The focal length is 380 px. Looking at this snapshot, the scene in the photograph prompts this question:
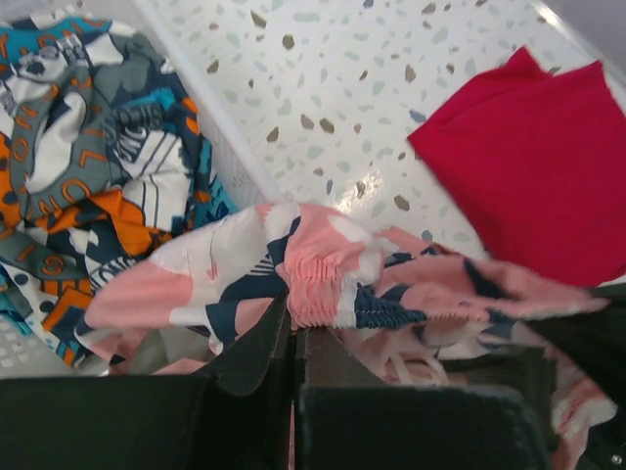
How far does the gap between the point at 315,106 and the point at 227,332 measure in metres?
0.340

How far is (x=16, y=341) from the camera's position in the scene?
1.011 ft

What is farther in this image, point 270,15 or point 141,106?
point 270,15

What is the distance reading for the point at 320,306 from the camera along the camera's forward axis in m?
0.119

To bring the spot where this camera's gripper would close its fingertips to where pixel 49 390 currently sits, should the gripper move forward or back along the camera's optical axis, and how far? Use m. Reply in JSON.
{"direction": "back", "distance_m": 0.116}

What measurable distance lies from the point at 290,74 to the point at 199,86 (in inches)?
5.81

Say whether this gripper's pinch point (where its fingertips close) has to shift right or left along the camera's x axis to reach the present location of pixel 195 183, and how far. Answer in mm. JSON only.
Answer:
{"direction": "left", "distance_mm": 105}

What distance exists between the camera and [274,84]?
0.432m

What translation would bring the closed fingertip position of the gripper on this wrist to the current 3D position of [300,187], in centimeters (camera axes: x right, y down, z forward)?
(-1.2, -7.9, 26.6)

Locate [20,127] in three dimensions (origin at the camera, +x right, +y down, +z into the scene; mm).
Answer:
(-236, -87, 298)

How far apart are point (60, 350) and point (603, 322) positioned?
1.233 feet

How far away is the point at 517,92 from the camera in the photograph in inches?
16.32

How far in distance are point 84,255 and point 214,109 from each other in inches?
6.35

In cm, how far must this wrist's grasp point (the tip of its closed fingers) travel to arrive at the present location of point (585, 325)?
11.8

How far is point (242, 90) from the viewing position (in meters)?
0.430

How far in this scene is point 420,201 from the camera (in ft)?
1.365

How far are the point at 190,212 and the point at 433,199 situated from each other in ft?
0.831

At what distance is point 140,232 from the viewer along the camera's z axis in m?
0.311

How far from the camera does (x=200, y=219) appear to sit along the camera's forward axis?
36.3 cm

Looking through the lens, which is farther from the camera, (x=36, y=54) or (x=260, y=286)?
(x=36, y=54)

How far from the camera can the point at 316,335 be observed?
98mm

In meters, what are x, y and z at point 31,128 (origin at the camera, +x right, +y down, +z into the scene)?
(-0.224, -0.085, 0.293)

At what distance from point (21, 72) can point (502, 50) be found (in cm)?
49.1

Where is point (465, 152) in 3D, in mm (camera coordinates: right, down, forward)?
(156, -92, 407)

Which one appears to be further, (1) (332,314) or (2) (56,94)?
(2) (56,94)

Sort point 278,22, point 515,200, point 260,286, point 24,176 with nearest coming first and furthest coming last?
point 260,286 → point 24,176 → point 515,200 → point 278,22

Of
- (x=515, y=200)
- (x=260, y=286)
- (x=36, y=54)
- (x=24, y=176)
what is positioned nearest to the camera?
(x=260, y=286)
